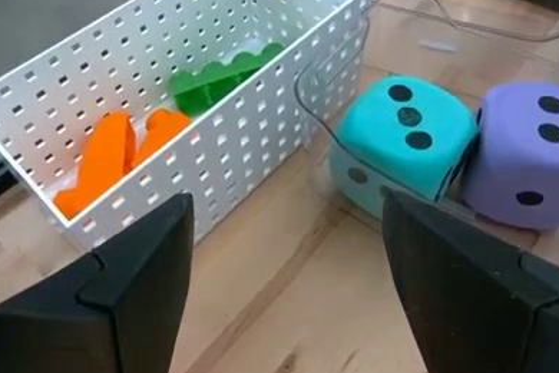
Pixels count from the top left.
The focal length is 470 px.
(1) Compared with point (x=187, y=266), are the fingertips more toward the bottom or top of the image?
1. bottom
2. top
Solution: 2.
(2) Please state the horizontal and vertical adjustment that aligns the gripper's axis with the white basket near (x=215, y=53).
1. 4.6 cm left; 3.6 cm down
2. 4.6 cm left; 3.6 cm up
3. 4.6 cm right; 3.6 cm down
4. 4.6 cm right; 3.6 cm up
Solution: 1.
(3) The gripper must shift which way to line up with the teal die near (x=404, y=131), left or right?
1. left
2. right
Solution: 2.
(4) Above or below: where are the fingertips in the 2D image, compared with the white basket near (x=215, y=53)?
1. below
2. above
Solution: 1.
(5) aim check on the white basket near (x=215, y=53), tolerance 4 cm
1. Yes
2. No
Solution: 2.
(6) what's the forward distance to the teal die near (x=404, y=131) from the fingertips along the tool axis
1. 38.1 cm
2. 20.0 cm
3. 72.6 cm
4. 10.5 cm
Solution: 2.
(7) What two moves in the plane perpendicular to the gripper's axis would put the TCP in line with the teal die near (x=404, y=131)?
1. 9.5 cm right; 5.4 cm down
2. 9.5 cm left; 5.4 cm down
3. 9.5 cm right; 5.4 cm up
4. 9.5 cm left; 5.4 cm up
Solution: 1.
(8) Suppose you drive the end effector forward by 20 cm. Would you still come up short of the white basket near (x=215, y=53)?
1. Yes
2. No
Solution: 1.
